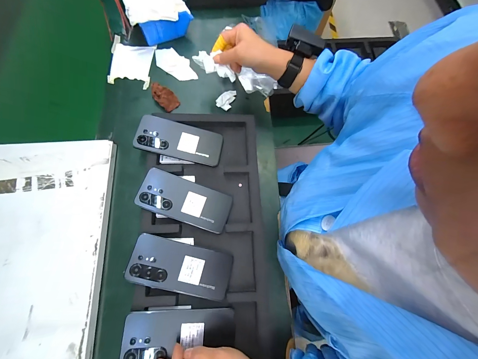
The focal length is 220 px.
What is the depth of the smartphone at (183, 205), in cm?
40.5
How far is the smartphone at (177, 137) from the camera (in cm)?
44.3
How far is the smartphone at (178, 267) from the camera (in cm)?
37.0
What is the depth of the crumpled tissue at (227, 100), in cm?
51.1
